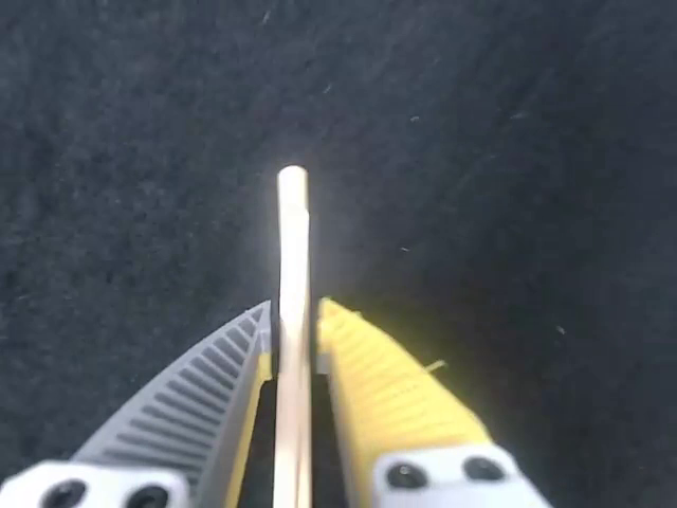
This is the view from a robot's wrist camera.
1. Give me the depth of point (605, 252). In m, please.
Looks like 0.138 meters.
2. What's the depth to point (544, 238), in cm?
I'd estimate 13.6 centimeters.
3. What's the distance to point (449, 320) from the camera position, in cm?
I'd say 13.8 centimeters.
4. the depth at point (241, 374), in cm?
Its depth is about 10.0 centimeters.
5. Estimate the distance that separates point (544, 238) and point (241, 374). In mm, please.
Straight line: 91 millimeters.
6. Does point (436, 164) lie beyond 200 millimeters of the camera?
no
